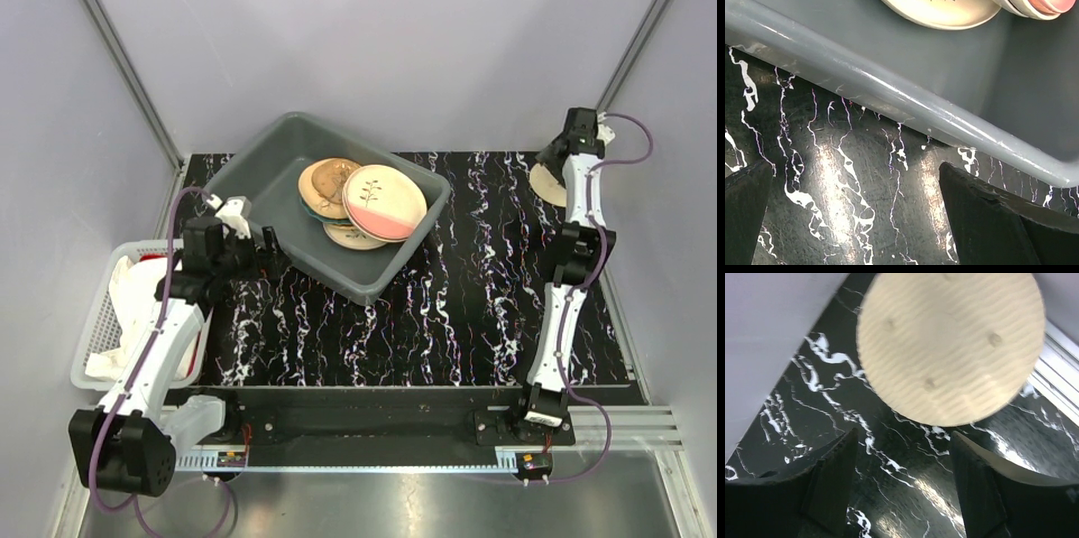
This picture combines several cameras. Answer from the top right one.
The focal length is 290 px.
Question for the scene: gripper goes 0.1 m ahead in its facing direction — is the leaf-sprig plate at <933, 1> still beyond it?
yes
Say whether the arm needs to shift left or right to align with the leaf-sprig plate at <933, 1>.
right
